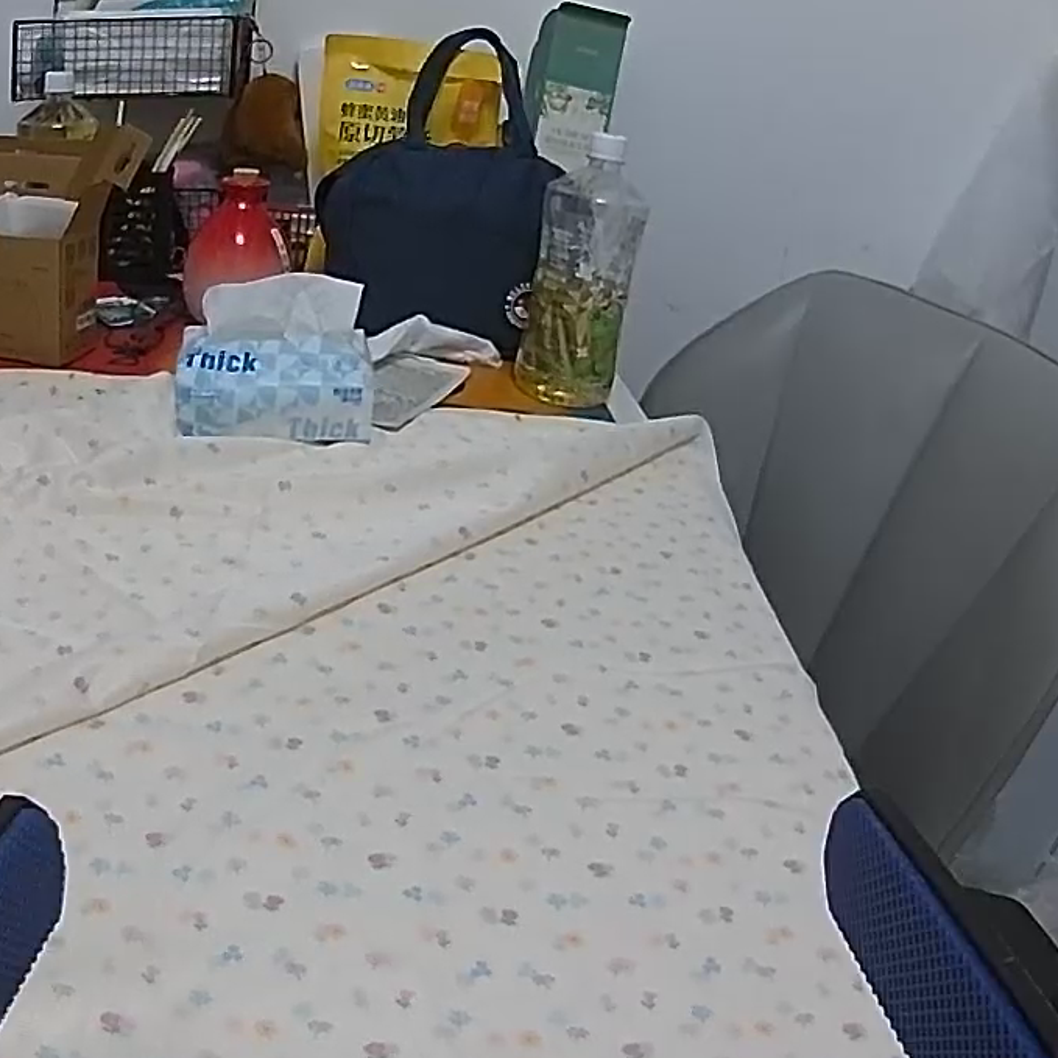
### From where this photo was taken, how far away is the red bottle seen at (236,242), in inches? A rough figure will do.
32 in

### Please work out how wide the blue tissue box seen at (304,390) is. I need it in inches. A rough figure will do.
3 in

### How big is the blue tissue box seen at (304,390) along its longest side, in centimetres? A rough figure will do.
13 cm

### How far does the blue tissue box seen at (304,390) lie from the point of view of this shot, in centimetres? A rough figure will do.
63 cm

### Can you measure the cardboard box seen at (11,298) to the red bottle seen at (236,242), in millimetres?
204 mm

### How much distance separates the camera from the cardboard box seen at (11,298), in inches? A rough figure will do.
28 in

